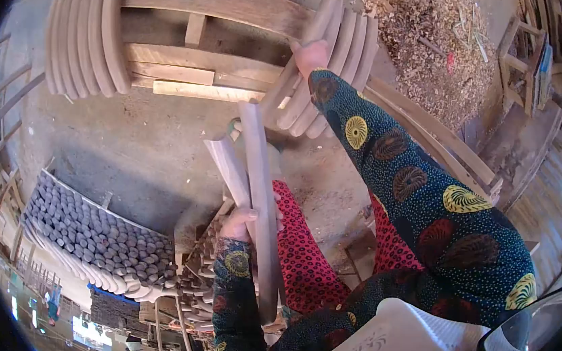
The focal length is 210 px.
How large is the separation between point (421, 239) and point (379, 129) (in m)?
0.153

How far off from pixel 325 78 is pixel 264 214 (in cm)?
26.0

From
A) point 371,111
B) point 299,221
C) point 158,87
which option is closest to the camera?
point 371,111

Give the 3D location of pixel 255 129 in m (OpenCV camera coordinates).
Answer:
(-0.039, -0.069, 0.309)

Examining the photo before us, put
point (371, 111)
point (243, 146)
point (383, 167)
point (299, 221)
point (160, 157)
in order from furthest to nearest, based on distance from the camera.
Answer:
point (160, 157), point (299, 221), point (243, 146), point (371, 111), point (383, 167)

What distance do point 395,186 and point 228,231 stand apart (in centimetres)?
28.2

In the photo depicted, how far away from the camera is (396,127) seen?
0.245 m

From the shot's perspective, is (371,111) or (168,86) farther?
(168,86)

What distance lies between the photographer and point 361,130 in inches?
10.67

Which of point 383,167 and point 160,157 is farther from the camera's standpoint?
point 160,157

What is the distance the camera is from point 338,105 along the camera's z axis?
1.003 ft

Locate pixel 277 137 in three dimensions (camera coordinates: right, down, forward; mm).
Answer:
(-12, -150, 813)

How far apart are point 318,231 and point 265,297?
113.1 cm

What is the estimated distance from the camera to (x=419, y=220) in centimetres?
16.7

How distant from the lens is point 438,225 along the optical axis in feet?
0.480

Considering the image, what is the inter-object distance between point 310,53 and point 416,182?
13.88 inches

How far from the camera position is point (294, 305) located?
1.476 ft

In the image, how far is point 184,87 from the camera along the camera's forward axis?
1.632 feet

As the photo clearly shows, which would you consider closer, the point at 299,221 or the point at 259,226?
the point at 259,226

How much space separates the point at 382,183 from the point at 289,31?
48.3 cm

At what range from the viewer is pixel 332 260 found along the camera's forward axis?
2000mm

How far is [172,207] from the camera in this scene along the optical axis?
1.000m

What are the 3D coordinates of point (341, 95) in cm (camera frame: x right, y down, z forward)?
(9.6, -12.8, 30.7)
